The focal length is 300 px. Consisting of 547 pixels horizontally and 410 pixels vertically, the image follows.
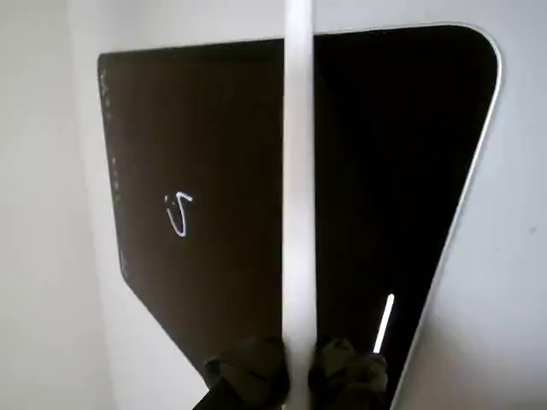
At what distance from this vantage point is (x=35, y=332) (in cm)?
39.0

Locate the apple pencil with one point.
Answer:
(298, 172)

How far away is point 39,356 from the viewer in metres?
0.40

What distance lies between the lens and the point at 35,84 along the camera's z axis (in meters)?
0.32

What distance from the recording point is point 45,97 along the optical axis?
331mm

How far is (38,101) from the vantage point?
1.079 feet
